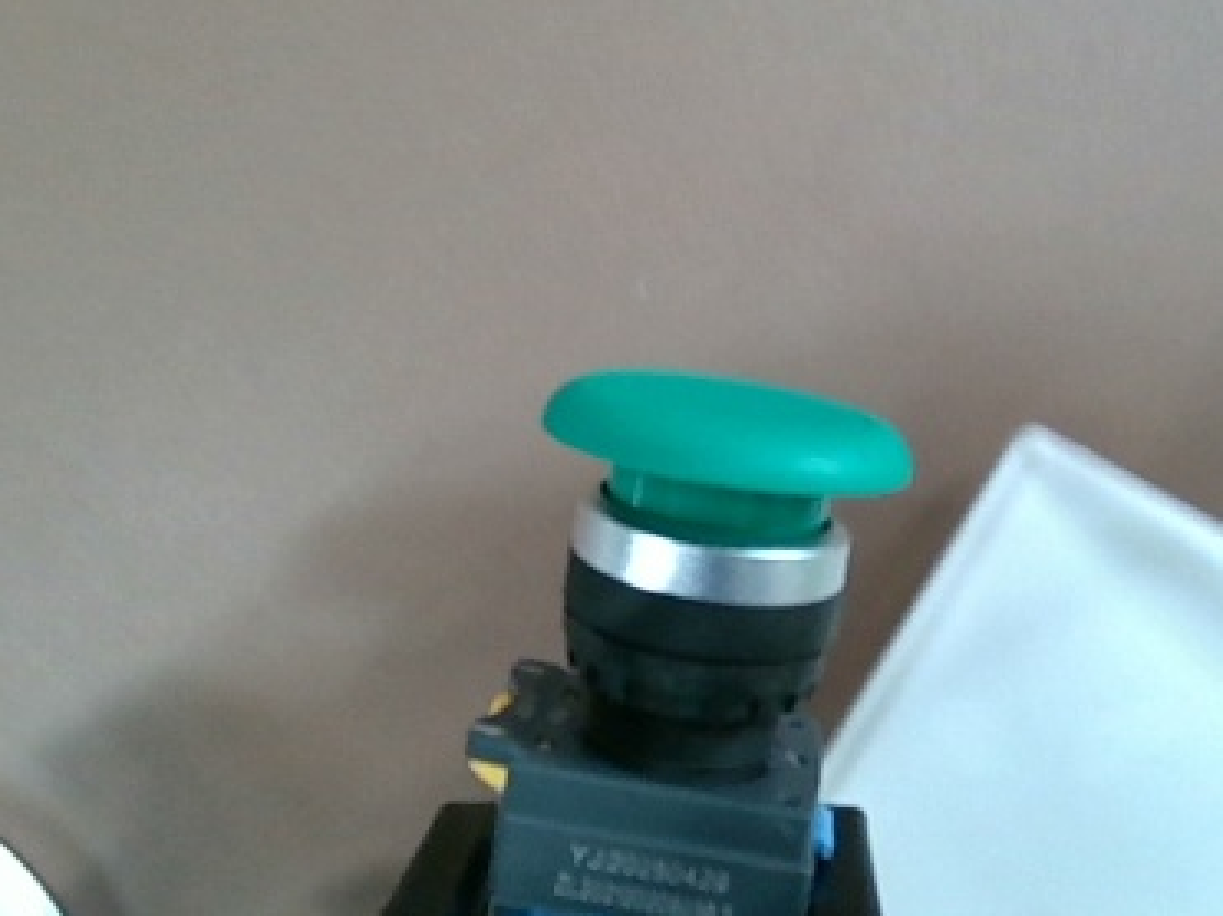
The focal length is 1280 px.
Q: I'm curious how wide the green cap is. No need to be exact.
A: roughly 0.02 m
Q: How far into the scene is the green cap, counting from the camera? No need to be exact.
A: Approximately 0.13 m.
Q: Whats the length of the green cap
No need to be exact.
A: I'd say 0.04 m.
